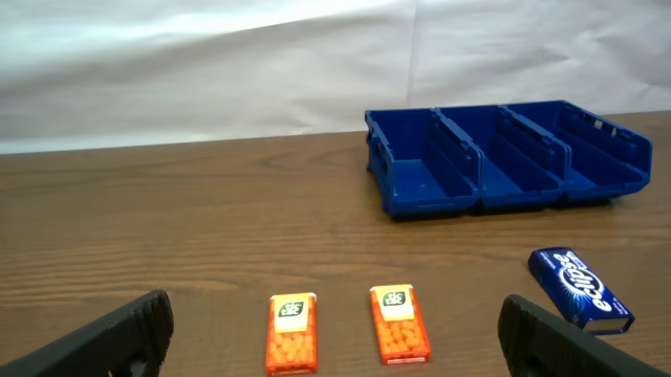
Q: If the photo were rotated 360 degrees, which side would the blue pack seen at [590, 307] end up on, left or right?
A) right
B) left
A: A)
Q: If the camera pans steadily, which direction, left or right, keeps the blue tray seen at [516, 156] in view the longest?
A) left
B) right
A: B)
Q: Seen through the front of a slide of this image, which side holds the blue pack, left or right?
A) right
B) left
A: A)
Q: Which way should the blue tray seen at [516, 156] slide to reach the farther side edge of the photo, right or left?
A) left
B) right
A: A)
